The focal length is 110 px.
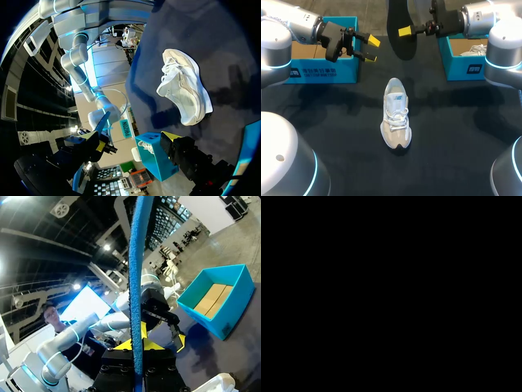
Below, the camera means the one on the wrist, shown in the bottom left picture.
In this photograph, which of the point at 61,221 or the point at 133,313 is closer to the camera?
the point at 133,313

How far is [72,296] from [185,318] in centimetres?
733.5

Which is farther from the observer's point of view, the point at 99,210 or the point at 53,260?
the point at 53,260

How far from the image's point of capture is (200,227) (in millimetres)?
4726

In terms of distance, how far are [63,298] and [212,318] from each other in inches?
298.61

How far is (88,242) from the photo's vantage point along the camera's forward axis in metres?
5.278

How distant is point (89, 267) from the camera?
255.95 inches

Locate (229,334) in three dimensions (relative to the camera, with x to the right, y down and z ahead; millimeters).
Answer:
(383, 158, 273)

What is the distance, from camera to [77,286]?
6708 millimetres

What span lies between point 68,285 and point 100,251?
118.19 inches

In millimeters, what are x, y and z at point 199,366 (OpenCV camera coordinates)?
(267, 285, 299)

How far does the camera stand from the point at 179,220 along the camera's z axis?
542.8 centimetres

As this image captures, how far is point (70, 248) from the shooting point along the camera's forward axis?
469.2cm

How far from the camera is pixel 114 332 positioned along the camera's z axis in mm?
4714

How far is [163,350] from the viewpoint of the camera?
78 millimetres

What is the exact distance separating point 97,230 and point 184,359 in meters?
6.251

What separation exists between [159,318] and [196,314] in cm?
21.7

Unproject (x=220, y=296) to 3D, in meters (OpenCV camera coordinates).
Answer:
(0.502, 0.011, 0.460)

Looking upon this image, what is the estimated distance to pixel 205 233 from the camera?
15.287 ft

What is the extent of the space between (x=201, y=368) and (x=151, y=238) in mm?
8122

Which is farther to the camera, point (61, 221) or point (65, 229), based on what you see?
point (65, 229)

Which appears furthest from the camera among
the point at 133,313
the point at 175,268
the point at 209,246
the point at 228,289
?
the point at 209,246

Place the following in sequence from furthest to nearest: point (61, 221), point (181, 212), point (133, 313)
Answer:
point (181, 212)
point (61, 221)
point (133, 313)
